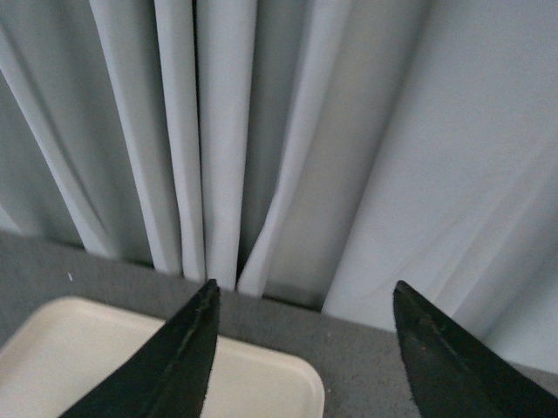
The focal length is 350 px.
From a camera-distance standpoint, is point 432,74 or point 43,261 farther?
point 43,261

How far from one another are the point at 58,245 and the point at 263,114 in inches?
14.13

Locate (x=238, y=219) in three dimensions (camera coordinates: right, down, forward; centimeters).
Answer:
(-4.1, 0.7, 34.6)

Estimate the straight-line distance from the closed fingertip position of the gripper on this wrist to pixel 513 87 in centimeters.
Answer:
18.4

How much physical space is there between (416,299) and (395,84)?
0.203 meters

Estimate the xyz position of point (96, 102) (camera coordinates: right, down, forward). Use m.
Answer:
(-0.175, -0.107, 0.330)

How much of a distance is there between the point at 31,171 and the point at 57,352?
0.726 feet

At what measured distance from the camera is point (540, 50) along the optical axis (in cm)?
18.4

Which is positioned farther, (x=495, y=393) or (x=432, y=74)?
(x=432, y=74)

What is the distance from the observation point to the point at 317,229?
1.176ft

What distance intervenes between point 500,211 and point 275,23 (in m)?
0.213

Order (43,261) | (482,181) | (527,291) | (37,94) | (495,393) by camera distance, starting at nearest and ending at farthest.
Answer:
(495,393), (482,181), (37,94), (527,291), (43,261)

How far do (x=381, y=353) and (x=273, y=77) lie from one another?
304mm

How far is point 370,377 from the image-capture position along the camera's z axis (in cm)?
35.5

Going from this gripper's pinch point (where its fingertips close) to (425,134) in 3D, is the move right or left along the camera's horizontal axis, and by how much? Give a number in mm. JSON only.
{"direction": "right", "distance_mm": 91}

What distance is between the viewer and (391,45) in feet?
0.756

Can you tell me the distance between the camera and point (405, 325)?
0.090m

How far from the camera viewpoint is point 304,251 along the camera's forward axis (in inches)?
15.04

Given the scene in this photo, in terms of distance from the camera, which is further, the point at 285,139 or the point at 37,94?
the point at 37,94

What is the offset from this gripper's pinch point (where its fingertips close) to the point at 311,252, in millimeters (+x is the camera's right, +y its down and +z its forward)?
(28, 20, 282)

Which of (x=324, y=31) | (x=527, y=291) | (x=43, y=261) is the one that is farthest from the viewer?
(x=43, y=261)

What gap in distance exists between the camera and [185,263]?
0.415m

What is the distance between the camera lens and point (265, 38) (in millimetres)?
244

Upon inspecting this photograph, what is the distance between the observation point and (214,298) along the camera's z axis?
0.290 feet

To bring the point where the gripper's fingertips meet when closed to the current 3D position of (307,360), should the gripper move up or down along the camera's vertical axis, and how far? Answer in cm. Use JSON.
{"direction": "down", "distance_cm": 13.2}

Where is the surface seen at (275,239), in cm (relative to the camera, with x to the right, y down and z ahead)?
(-0.3, 2.6, 34.8)

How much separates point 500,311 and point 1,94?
1.879ft
